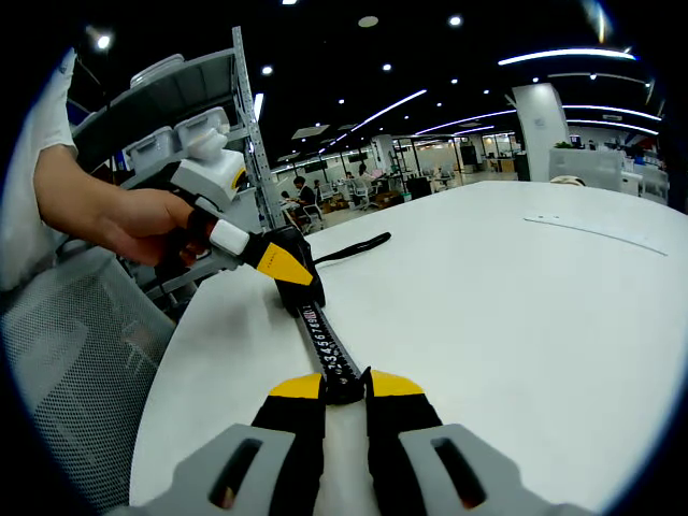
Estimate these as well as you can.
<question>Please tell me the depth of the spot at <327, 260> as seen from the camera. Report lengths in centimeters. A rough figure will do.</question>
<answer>36 centimeters</answer>
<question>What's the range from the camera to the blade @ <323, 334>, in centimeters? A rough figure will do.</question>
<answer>16 centimeters</answer>
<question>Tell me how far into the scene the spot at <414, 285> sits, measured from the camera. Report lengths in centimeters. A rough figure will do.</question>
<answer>22 centimeters</answer>
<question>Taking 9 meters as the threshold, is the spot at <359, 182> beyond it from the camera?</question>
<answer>no</answer>
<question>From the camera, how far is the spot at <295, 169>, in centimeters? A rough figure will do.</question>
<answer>530 centimeters</answer>
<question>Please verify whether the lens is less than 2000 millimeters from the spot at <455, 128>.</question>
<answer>no</answer>
